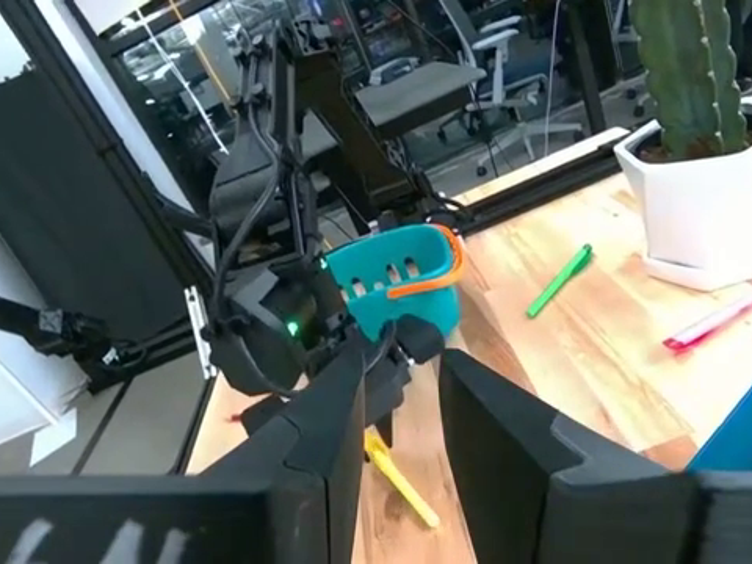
To crop away whatever lies beyond the pink pen near 699,331, on the side opposite the yellow pen near 383,448, which edge of the image would you trim, right or left?
right
From the camera's view, is it untrue that the cactus is not to the left of the yellow pen near 383,448?
no
